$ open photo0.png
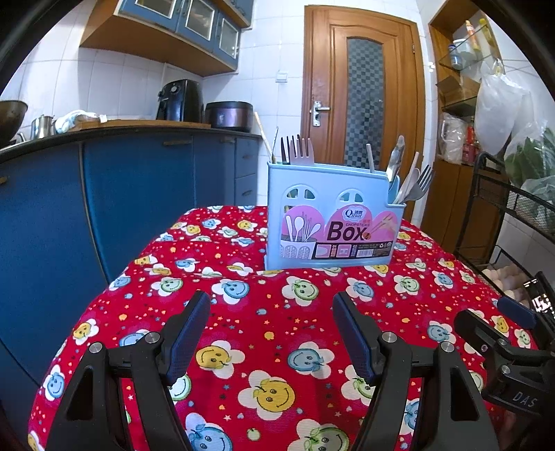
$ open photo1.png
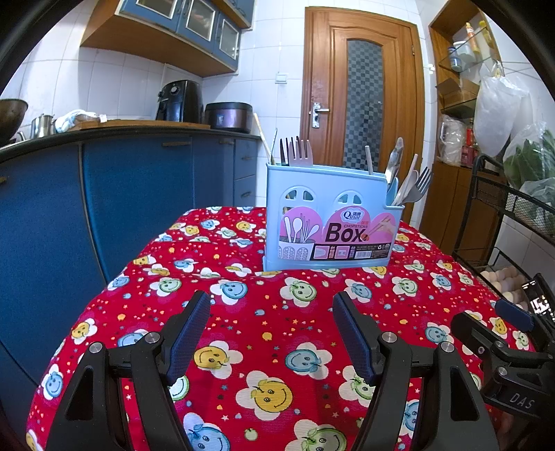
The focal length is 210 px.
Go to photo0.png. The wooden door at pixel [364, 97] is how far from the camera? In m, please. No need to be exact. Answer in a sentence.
The depth of the wooden door at pixel [364, 97] is 1.10 meters.
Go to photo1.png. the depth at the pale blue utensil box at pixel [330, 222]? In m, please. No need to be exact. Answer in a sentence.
The depth of the pale blue utensil box at pixel [330, 222] is 0.25 meters.
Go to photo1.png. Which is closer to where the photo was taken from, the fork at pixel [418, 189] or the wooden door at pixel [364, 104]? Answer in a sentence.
Weighing the fork at pixel [418, 189] against the wooden door at pixel [364, 104] for camera distance, the nearer is the fork.
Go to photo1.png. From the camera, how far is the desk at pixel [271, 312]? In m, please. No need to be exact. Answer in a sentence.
The desk at pixel [271, 312] sits 0.21 meters from the camera.
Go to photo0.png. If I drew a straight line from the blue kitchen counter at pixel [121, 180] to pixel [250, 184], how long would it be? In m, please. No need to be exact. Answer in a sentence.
The estimated distance from pixel [250, 184] to the blue kitchen counter at pixel [121, 180] is 1.02 meters.
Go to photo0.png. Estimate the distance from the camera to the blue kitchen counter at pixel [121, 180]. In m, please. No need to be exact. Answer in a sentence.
From where the picture was taken, the blue kitchen counter at pixel [121, 180] is about 0.45 meters away.
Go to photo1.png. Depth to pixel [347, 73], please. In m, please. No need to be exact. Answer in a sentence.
The depth of pixel [347, 73] is 1.05 meters.
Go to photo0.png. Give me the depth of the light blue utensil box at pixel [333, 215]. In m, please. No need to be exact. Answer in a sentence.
The scene depth at the light blue utensil box at pixel [333, 215] is 0.24 meters.
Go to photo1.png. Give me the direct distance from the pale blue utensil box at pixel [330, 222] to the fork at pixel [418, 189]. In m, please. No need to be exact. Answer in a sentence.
The segment joining the pale blue utensil box at pixel [330, 222] and the fork at pixel [418, 189] has a length of 0.14 meters.
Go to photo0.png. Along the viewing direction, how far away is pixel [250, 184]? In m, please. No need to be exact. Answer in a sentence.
The distance between the lens and pixel [250, 184] is 1.42 meters.
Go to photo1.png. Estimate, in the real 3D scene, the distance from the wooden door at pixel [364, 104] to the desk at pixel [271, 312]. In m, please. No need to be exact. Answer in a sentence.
distance from the wooden door at pixel [364, 104] to the desk at pixel [271, 312] is roughly 1.46 meters
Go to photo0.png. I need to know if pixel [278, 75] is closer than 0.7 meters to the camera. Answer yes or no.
No.
